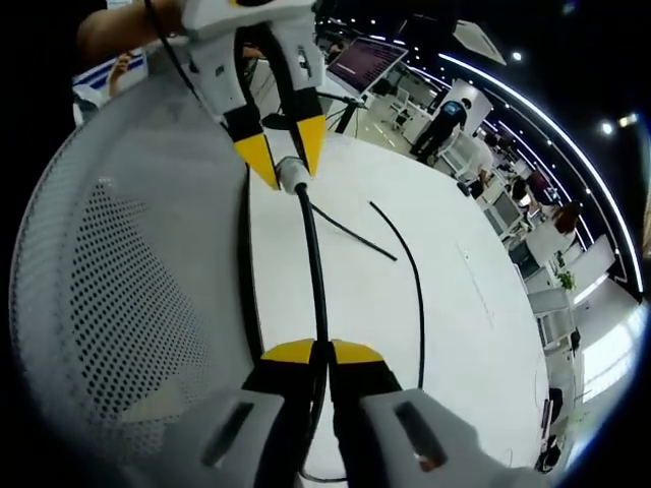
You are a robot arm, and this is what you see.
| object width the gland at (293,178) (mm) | 20 |
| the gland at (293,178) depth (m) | 0.141 |
